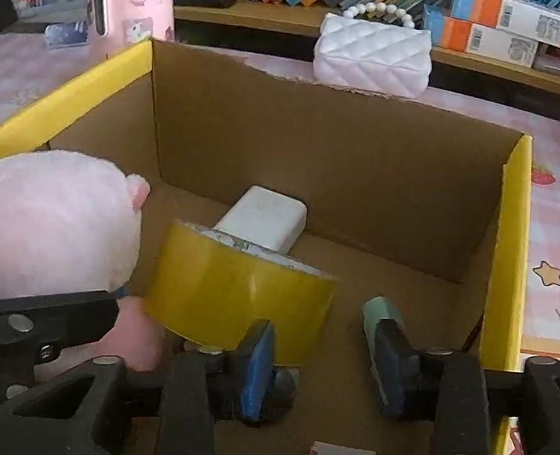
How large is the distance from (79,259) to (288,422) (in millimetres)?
137

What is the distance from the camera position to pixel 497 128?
22.1 centimetres

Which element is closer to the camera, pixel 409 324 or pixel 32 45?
pixel 409 324

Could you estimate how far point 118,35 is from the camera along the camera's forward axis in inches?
15.00

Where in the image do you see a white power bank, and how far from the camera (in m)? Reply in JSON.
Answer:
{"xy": [266, 216], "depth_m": 0.298}

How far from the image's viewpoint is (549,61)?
0.505 meters

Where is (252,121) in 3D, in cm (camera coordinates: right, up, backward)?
(-1.8, 6.5, -28.5)

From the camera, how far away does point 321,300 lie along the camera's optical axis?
0.204 metres

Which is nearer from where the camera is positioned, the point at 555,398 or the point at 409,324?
the point at 555,398

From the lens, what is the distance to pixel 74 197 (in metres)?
0.153

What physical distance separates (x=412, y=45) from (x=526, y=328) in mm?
330

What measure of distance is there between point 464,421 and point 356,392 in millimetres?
178

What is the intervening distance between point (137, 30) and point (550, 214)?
0.397 m

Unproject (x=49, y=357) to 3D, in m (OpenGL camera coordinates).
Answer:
(-0.065, -0.036, -0.118)

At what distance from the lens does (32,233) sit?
0.439 feet

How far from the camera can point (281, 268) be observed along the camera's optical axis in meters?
0.188

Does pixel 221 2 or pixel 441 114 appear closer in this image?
pixel 441 114

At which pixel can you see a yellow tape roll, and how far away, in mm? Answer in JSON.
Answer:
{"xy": [237, 292], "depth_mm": 184}

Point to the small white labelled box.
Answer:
[342, 451]

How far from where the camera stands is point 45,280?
13.5 cm
